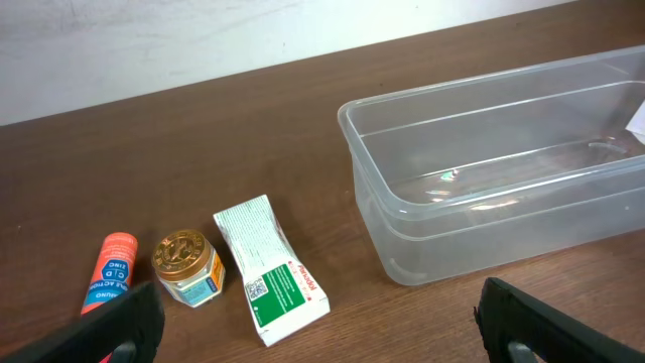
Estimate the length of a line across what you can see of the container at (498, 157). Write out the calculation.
Real size: about 15.5 cm
Edges: (490, 74), (526, 256)
Size in the image = sqrt((526 - 490)^2 + (256 - 74)^2) = 186 px
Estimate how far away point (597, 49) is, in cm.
53.1
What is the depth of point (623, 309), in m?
0.226
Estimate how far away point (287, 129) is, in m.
0.432
